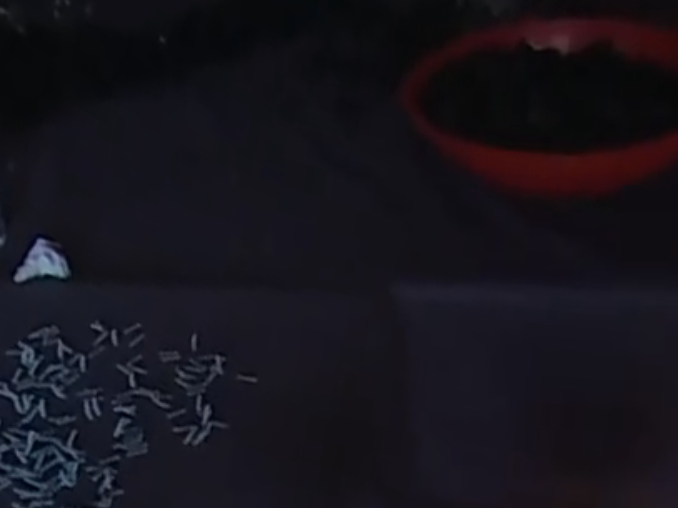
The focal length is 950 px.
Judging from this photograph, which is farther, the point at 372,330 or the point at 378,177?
the point at 378,177

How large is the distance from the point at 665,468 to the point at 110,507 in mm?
445

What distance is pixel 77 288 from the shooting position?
0.708 meters

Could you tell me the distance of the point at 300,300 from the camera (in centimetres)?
67.1

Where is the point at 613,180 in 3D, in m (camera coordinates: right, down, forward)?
(0.203, -0.054, 0.710)

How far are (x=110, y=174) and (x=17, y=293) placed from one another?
17.64 inches

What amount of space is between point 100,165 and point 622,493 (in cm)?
71.7

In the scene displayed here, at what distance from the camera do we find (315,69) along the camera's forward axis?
3.655 feet

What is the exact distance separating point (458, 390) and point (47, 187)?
463mm

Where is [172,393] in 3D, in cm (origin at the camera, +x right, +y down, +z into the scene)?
(-10.6, 8.9, 59.9)

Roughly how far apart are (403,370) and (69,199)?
42.9 centimetres

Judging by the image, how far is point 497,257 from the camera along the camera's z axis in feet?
2.685

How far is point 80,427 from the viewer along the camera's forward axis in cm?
58.1

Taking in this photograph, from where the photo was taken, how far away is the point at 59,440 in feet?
1.878

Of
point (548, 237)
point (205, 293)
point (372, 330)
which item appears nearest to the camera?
point (372, 330)

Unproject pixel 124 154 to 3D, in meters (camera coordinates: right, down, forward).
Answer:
(-0.263, -0.122, 1.166)

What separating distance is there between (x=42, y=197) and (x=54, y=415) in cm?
33.9

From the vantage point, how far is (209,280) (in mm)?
701

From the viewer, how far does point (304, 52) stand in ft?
3.593

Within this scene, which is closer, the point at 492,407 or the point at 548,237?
the point at 492,407

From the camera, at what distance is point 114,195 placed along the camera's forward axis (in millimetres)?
1152

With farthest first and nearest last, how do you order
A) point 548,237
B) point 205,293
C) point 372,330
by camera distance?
point 548,237, point 205,293, point 372,330

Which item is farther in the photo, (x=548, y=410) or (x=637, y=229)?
(x=637, y=229)
